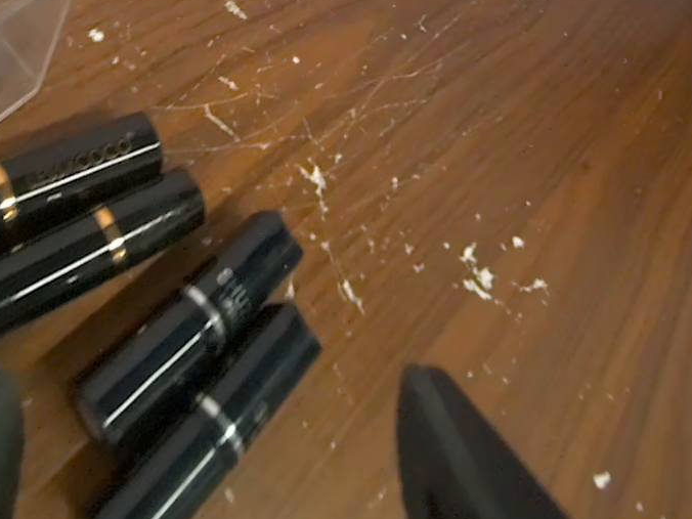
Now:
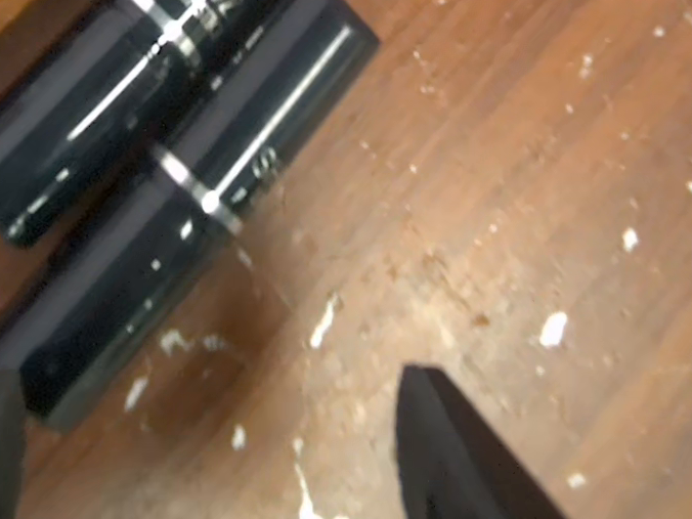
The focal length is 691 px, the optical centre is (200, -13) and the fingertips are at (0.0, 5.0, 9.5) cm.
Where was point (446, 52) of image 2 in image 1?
[351, 368]
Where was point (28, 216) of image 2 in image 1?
[123, 426]
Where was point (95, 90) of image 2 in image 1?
[168, 350]
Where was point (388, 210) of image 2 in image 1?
[319, 472]
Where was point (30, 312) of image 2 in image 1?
[113, 500]
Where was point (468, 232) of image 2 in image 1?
[365, 497]
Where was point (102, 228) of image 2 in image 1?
[161, 447]
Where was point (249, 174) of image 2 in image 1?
[251, 418]
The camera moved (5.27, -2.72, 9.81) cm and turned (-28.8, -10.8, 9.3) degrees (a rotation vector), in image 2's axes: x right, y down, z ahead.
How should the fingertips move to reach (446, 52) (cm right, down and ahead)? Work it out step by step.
In image 1: (351, 368)
Lens distortion: small, but non-square pixels can throw off triangulation
Depth ≈ 13.5 cm
Right of the camera = (x - centre x) * depth / focal length = (446 - 200) * 13.5 / 691 = 4.8 cm
Down from the camera = (y - centre y) * depth / focal length = (52 - (-13)) * 13.5 / 691 = 1.3 cm
Offset = (right, down, depth) - fingertips = (4.8, 1.3, 13.5) - (0.0, 5.0, 9.5) = (4.8, -3.7, 4.0) cm
Would the fingertips close on that exact spot? no
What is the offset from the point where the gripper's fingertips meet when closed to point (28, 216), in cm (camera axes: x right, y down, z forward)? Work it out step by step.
In image 1: (123, 426)
Lens distortion: small
Without the rotation = (123, 426) rotated by (28.8, 10.8, -9.3) degrees = (293, 28)
Disparity in x = 293 - 28 = 265 px
Pixels from centre = 293 - 200 = 93 px
Depth = (focal length * move right - pixels from centre * move ahead) / disparity = (691 * 5.27 - 93 * 9.81) / 265 = (3641.57 - 912.33) / 265 = 2729.24 / 265 = 10.3 cm
Right of the camera ≈ -2.6 cm
Down from the camera ≈ 3.2 cm
Offset = (right, down, depth) - fingertips = (-2.6, 3.2, 10.3) - (0.0, 5.0, 9.5) = (-2.6, -1.8, 0.8) cm
Would the fingertips close on that exact spot? no
